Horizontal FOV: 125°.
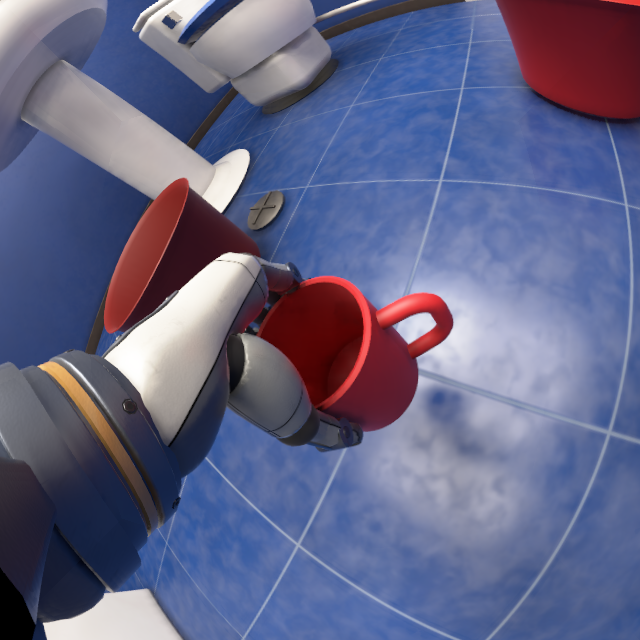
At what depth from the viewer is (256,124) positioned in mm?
1020

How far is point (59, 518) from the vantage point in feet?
0.09

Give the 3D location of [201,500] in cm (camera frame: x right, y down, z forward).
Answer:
(-25.0, 38.1, 50.4)

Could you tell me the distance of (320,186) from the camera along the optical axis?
0.61 metres

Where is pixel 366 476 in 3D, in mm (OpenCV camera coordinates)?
(62, 209, 352)

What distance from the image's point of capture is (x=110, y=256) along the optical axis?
1318mm

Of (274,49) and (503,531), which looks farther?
(274,49)

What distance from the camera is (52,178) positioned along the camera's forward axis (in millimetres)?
934

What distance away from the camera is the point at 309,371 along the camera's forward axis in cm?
22.5

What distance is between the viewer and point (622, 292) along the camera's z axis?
0.742 ft

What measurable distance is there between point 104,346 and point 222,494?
1205mm

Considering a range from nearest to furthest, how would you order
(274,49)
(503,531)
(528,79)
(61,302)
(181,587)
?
1. (503,531)
2. (528,79)
3. (181,587)
4. (274,49)
5. (61,302)

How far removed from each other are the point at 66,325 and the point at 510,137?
1.94m

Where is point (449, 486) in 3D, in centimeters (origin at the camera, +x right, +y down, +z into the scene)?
(15.5, 19.9, 28.9)

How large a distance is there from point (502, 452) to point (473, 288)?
213 millimetres

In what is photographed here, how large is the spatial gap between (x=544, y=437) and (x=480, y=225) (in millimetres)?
301

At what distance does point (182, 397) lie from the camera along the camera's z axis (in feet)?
0.23

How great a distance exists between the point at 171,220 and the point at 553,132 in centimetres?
84.7

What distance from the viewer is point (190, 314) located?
88mm

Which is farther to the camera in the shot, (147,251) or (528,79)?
(147,251)

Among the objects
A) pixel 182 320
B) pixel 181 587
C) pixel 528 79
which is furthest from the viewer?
pixel 181 587

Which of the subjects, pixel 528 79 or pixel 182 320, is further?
pixel 528 79

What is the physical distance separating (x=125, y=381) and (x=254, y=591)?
1.863 feet
